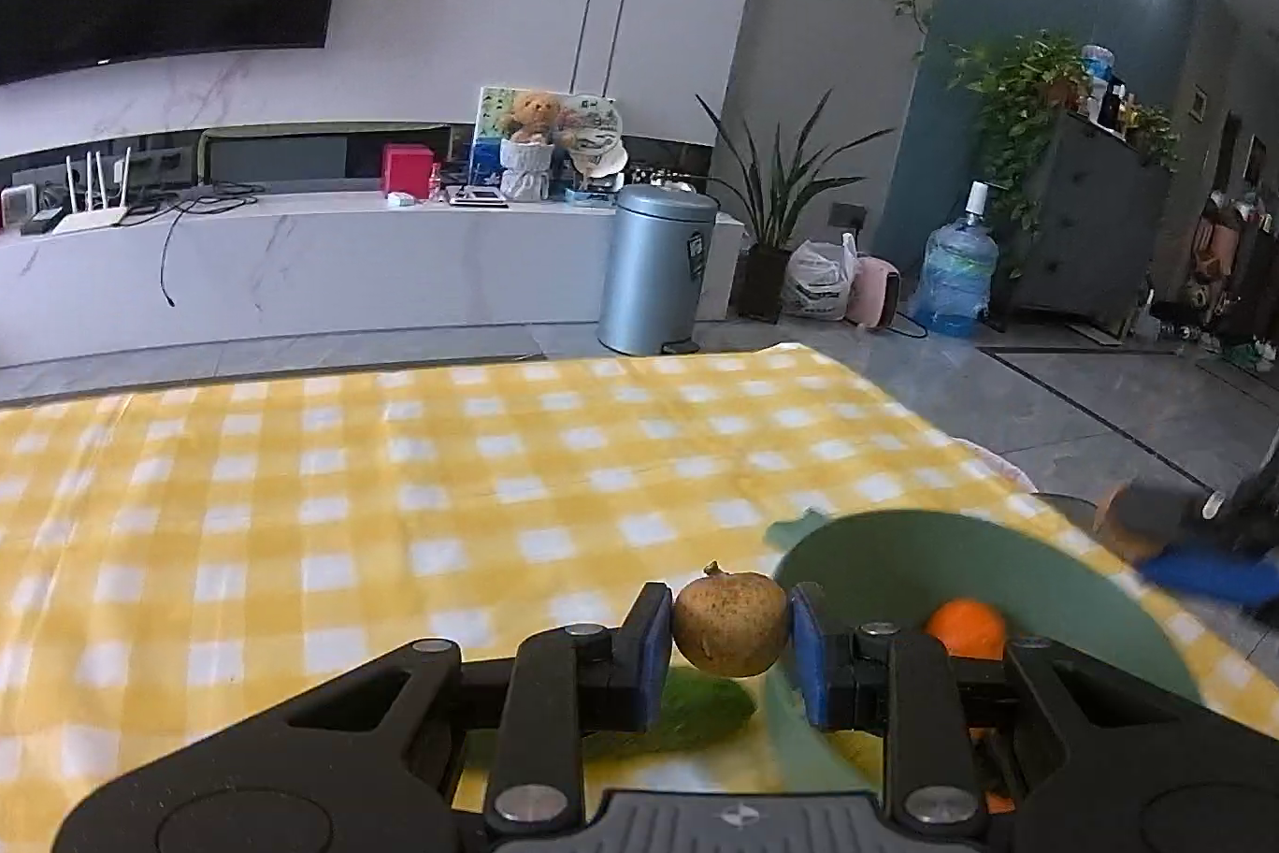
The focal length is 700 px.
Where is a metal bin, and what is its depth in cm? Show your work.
Location: (656, 267)
Edge pixels: (605, 261), (704, 277)
Apparent size = √((704 − 605)² + (277 − 261)²) = 100 px
True size ≈ 24.2 cm
Depth = focal length × true size ÷ apparent size = 700 × 24.2 ÷ 100 = 169.4 cm
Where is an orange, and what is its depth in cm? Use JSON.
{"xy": [964, 627], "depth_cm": 30.2}
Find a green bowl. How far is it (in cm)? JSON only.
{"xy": [923, 555], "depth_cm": 33.0}
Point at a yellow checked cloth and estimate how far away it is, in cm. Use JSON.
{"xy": [363, 513], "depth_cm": 35.5}
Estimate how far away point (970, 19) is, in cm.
218.0
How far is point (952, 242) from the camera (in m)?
2.31
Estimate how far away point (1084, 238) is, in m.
2.69
